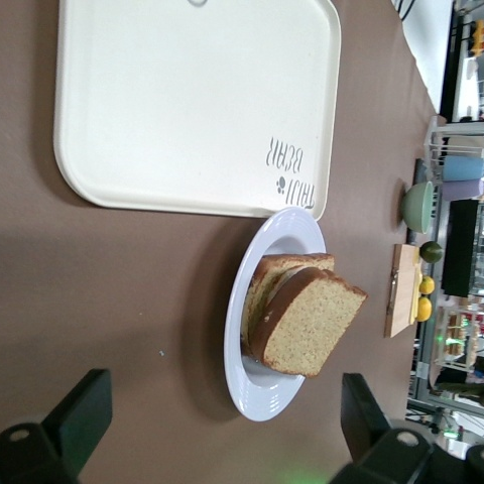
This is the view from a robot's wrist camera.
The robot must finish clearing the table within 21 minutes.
In a straight line, how far is the plate at column 246, row 388 from the fingertips, in inches? Return JSON.
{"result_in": 8.2}
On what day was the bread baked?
Can't tell from the photo
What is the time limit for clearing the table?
21 minutes
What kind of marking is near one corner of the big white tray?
Dark, lettering-like print
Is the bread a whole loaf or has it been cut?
The bread has been cut into slices.
